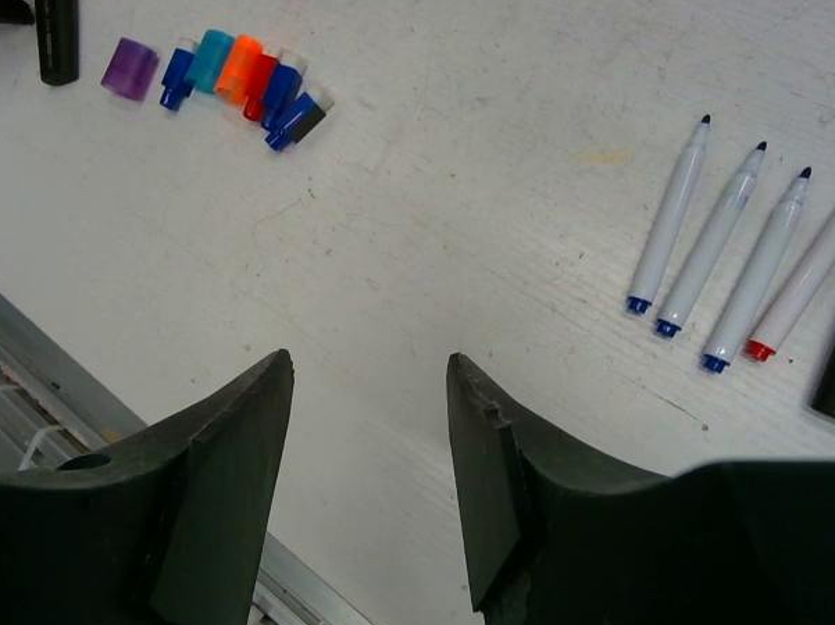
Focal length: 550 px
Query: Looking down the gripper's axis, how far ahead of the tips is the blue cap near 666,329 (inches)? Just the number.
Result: 2.0
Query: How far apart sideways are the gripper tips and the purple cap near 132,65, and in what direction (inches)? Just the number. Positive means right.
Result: -5.8
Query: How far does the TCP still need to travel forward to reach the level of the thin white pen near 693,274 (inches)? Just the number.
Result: 2.6
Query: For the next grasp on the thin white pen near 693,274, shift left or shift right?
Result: right
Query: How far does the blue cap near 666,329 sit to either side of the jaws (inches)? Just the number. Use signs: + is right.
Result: +4.6
